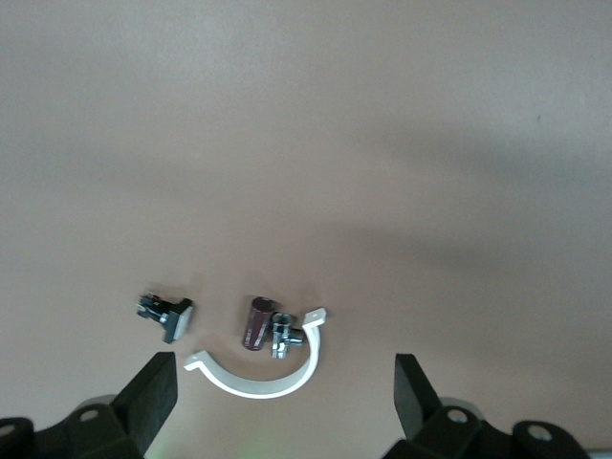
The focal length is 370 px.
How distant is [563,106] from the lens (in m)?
0.35

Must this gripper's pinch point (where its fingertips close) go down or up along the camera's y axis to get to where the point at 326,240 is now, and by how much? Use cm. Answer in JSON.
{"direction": "up", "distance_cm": 5.4}

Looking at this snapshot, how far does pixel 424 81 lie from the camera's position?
14.00 inches

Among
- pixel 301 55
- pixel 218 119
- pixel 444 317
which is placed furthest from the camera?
pixel 444 317

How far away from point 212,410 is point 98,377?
0.554 feet

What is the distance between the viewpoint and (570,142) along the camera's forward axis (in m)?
0.37

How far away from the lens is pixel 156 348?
1.636ft

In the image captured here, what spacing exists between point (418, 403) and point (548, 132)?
354 mm

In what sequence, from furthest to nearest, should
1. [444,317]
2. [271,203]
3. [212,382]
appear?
[212,382] > [444,317] > [271,203]

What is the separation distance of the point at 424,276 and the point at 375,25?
26.9cm

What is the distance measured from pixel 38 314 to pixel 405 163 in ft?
1.67

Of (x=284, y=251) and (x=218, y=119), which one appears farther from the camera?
(x=284, y=251)

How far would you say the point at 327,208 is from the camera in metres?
0.41

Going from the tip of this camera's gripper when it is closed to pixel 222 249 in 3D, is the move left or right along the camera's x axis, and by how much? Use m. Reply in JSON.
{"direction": "left", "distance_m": 0.092}

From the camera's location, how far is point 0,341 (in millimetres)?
513

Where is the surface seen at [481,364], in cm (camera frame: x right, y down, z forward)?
(22.1, 16.8, 47.1)

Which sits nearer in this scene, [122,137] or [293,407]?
[122,137]

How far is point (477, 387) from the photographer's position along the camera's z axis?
0.48 m

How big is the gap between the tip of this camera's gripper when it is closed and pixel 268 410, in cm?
41.1

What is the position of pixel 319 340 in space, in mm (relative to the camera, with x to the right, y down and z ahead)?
(14, 136, 470)

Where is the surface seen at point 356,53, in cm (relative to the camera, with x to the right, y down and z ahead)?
(4.5, -17.2, 35.1)

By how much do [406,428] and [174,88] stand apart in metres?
0.37

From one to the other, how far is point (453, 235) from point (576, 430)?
1.140 feet

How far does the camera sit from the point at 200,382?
20.26 inches

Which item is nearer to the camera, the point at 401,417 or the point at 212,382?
the point at 401,417

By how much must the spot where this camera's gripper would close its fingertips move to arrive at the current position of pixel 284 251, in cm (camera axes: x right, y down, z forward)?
(-1.8, -4.1, 26.8)

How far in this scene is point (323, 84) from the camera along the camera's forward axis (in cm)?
36.3
